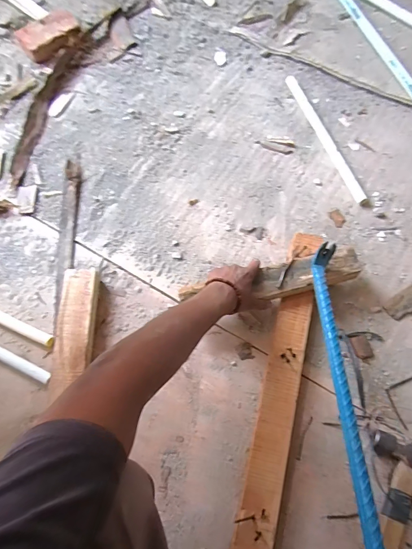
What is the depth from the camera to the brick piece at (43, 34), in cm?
97.3
